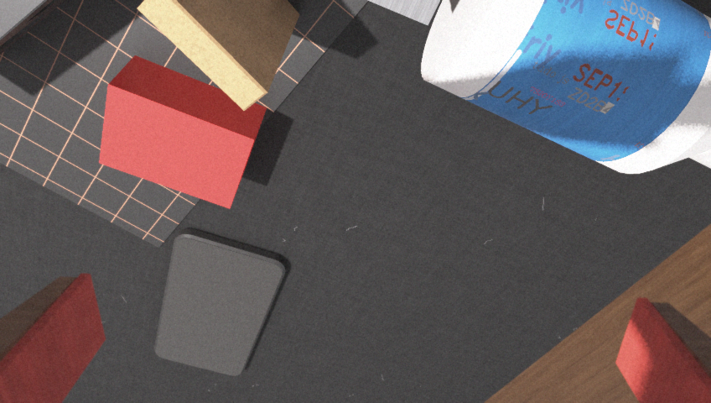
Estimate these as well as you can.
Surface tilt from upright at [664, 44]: 47°
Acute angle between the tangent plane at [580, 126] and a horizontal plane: 25°
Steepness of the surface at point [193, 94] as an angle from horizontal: 90°
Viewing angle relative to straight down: 41°
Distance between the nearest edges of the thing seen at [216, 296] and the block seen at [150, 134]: 2.2 inches
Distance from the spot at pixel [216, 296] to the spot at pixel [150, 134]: 5.9 inches
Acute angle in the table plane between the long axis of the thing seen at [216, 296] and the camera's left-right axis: 70°
